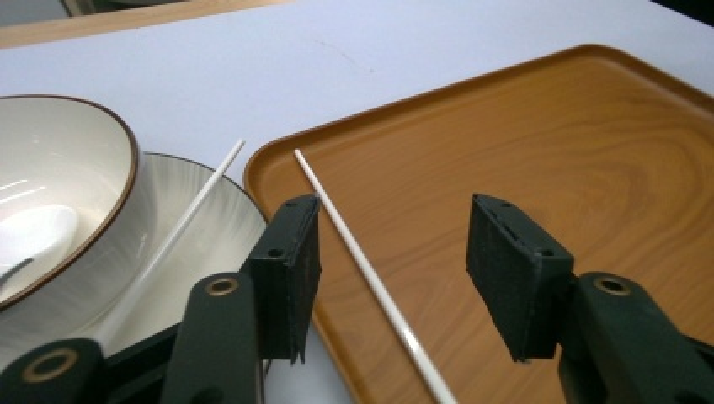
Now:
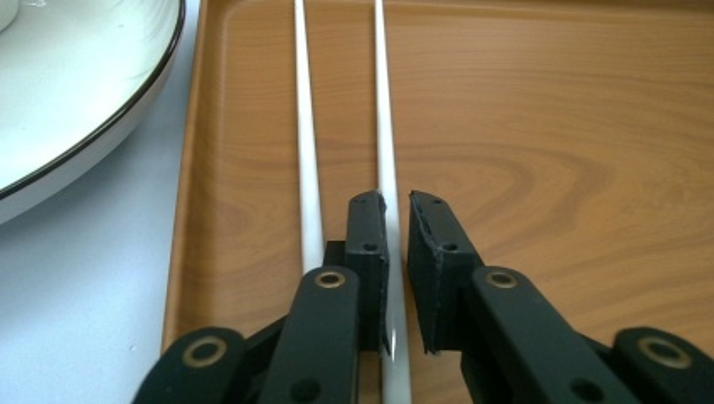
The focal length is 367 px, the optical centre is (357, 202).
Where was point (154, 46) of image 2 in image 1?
[243, 241]
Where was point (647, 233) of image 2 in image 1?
[580, 244]
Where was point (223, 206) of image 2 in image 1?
[341, 333]
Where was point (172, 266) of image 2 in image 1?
[348, 386]
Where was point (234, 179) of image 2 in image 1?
[337, 312]
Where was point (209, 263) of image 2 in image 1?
[355, 374]
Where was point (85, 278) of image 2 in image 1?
out of view
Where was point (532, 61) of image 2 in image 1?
[468, 145]
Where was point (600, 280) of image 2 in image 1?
hidden
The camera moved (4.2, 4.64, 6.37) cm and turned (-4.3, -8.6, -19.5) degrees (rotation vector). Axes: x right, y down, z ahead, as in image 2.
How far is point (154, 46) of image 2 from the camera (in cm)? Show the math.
Match in image 1: (243, 241)
Lens distortion: small
Without the rotation = (243, 241) rotated by (4.3, 8.6, 19.5) degrees = (299, 183)
Disparity in x = 299 - 154 = 145 px
Pixels from centre = 299 - 357 = -58 px
Depth = (focal length × move right - pixels from centre × move ahead) / disparity = (367 × 4.2 - (-58) × 6.37) / 145 = (1541.4 - (-369.46)) / 145 = 1910.86 / 145 = 13.2 cm
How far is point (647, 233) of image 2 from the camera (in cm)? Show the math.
Match in image 1: (580, 244)
Lens distortion: small
Without the rotation = (580, 244) rotated by (4.3, 8.6, 19.5) degrees = (633, 308)
Disparity in y = 308 - 233 = 75 px
Pixels from centre = 308 - 202 = 106 px
Depth = (focal length × move down - pixels from centre × move ahead) / disparity = (367 × 4.64 - 106 × 6.37) / 75 = (1702.88 - 675.22) / 75 = 1027.66 / 75 = 13.7 cm
